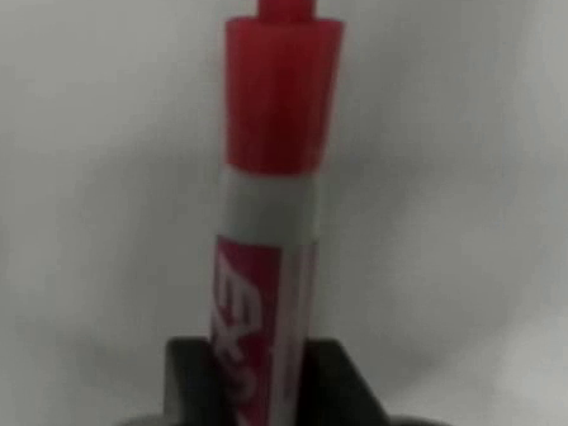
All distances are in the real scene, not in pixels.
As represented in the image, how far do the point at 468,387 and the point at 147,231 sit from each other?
0.276 ft

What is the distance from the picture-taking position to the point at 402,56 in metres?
0.192

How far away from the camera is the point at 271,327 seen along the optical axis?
157 mm

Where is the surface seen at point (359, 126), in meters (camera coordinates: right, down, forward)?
(0.014, -0.017, 0.194)

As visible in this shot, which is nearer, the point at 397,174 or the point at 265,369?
the point at 265,369

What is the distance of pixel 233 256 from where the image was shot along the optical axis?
0.155 metres

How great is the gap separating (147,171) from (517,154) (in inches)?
2.99

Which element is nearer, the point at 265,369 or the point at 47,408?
the point at 265,369

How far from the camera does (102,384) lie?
0.643 feet

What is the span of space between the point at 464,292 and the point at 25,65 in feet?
0.347

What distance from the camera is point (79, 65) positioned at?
17.5 cm

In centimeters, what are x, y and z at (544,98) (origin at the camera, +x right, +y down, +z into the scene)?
(5.0, -2.2, 20.4)

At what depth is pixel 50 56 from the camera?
0.172m

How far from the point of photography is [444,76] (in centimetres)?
19.6

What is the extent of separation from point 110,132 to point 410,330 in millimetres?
80

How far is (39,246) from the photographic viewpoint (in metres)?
0.183

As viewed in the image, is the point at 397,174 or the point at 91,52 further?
the point at 397,174

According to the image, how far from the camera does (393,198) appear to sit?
0.201 meters

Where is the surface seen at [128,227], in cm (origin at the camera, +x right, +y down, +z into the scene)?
(-3.1, 0.3, 18.7)

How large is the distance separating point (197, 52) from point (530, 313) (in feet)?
0.315

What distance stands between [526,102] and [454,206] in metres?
0.024
